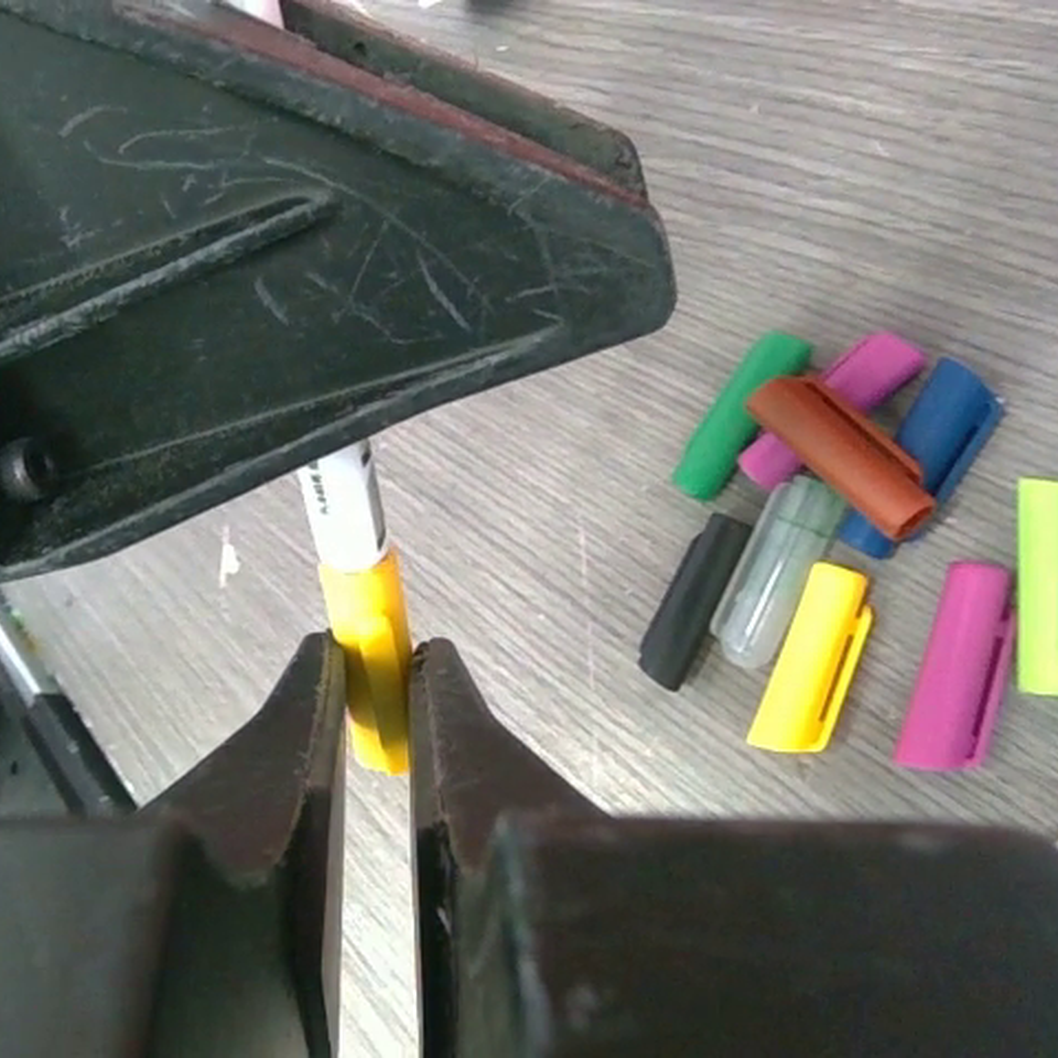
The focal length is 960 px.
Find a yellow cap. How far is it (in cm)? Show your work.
Location: (801, 706)
Edges: (784, 750), (852, 568)
Apparent size = sqrt((852 - 784)^2 + (750 - 568)^2) = 194 px
True size: about 4.0 cm
Depth = focal length * true size / apparent size = 960 * 4.0 / 194 = 19.8 cm
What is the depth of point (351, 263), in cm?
9.4
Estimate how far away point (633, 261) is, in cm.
9.3
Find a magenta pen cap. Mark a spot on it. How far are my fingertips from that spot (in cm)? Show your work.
Where the fingertips would meet: pixel (376, 657), depth: about 14.9 cm
Magenta pen cap: pixel (955, 699), depth: about 18.0 cm
Ahead = object depth - fingertip depth = 18.0 - 14.9 = 3.1 cm
Right of the fingertips: about 10.9 cm
Down from the fingertips: about 1.2 cm
Distance = sqrt(ahead^2 + right^2 + down^2) = sqrt(3.1^2 + 10.9^2 + 1.2^2) = 11.4 cm
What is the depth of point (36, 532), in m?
0.105
